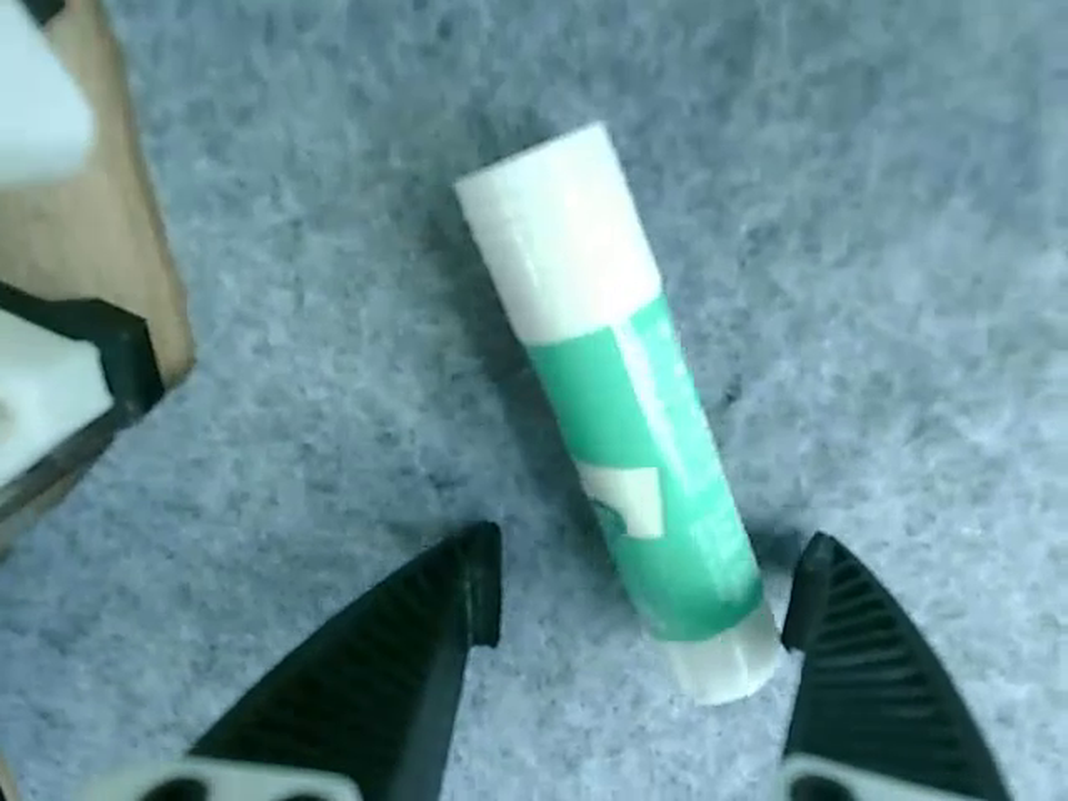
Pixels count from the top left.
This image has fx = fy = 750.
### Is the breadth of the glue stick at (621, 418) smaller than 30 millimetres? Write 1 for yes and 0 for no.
1

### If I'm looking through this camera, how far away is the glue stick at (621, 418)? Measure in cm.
The depth is 9.6 centimetres.

